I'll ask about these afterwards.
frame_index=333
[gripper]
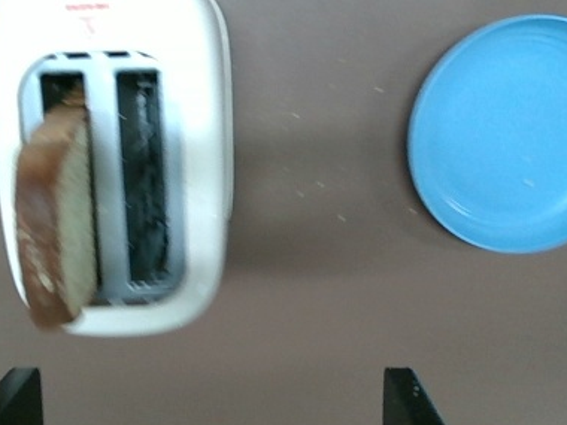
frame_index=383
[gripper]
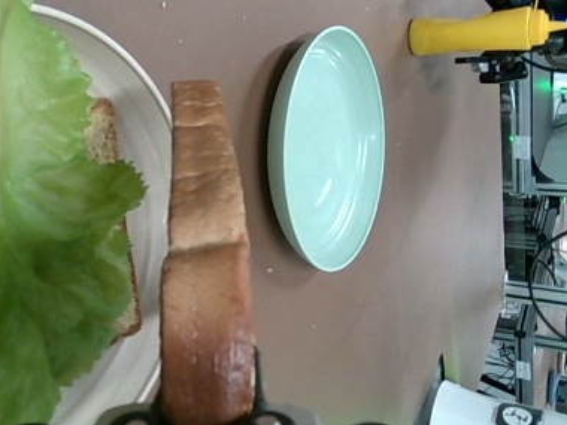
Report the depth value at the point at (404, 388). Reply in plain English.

Estimated at 30.6 in.

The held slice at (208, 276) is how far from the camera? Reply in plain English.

Roughly 5.1 in from the viewpoint.

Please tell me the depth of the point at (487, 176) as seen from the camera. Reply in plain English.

Around 47.0 in.

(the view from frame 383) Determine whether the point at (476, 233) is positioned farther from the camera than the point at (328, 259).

Yep

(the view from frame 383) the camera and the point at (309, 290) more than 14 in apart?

Yep

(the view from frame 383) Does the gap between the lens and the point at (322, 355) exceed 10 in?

Yep

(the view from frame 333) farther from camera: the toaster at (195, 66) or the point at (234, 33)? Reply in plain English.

The point at (234, 33) is further.

